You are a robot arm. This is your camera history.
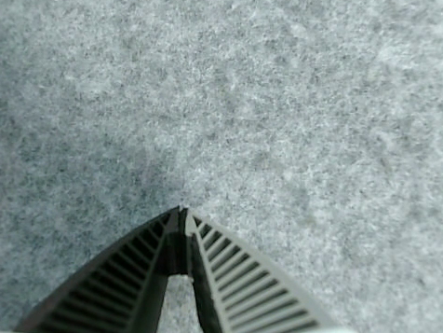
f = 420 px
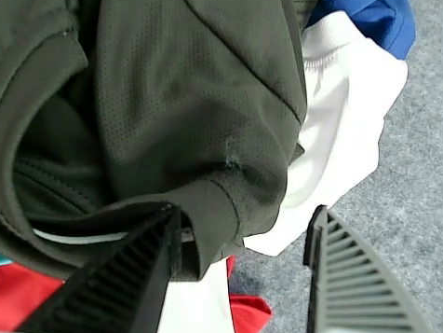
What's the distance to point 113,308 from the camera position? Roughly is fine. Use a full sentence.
The distance from the camera to point 113,308 is 3 in.

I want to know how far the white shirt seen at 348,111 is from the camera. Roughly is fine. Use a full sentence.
The distance from the camera to the white shirt seen at 348,111 comes out to 8 in.

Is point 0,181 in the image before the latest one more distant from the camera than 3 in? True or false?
true

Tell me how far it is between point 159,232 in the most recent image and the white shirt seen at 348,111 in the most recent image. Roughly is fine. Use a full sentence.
The 3D distance between point 159,232 in the most recent image and the white shirt seen at 348,111 in the most recent image comes to 5 in.

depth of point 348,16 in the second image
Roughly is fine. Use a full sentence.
Measured from the camera, point 348,16 in the second image is 9 in away.

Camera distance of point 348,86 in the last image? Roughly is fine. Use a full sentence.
In camera coordinates, point 348,86 in the last image has a depth of 8 in.

